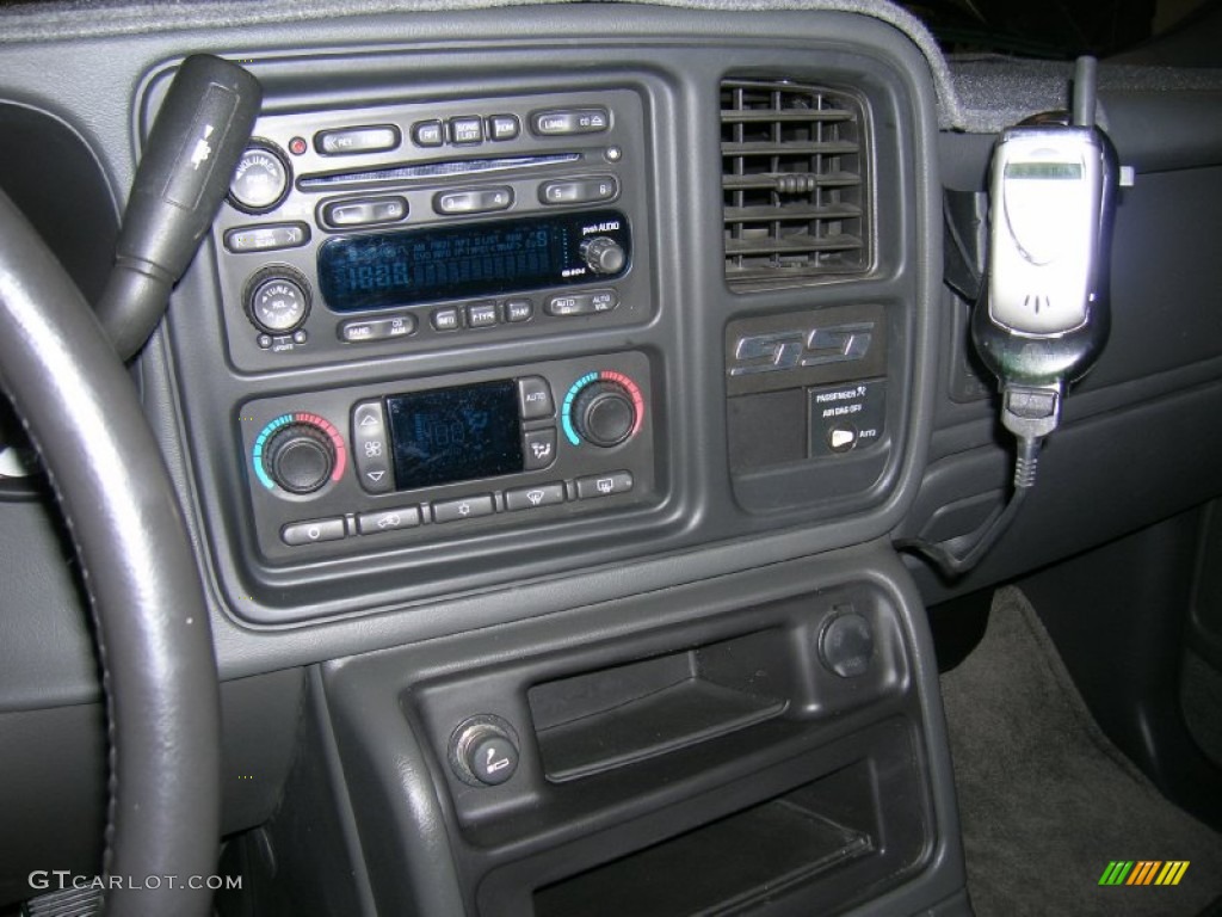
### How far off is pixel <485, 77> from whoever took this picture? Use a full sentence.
Seen from the camera, pixel <485, 77> lies at a depth of 30.6 in.

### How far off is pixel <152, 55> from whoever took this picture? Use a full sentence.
Seen from the camera, pixel <152, 55> lies at a depth of 28.6 in.

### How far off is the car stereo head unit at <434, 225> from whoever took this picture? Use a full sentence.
Seen from the camera, the car stereo head unit at <434, 225> lies at a depth of 31.0 in.

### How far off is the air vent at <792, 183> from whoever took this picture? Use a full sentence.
Seen from the camera, the air vent at <792, 183> lies at a depth of 34.1 in.

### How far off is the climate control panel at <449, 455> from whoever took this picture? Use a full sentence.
Seen from the camera, the climate control panel at <449, 455> lies at a depth of 32.3 in.

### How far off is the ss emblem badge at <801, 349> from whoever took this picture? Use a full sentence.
Seen from the camera, the ss emblem badge at <801, 349> lies at a depth of 34.8 in.

